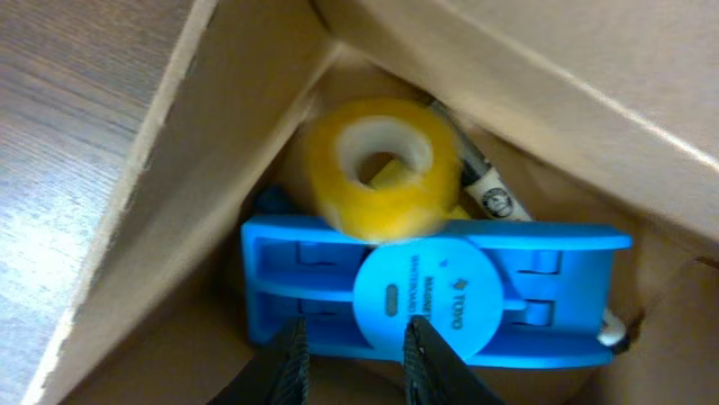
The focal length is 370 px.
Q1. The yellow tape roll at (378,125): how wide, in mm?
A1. 53 mm

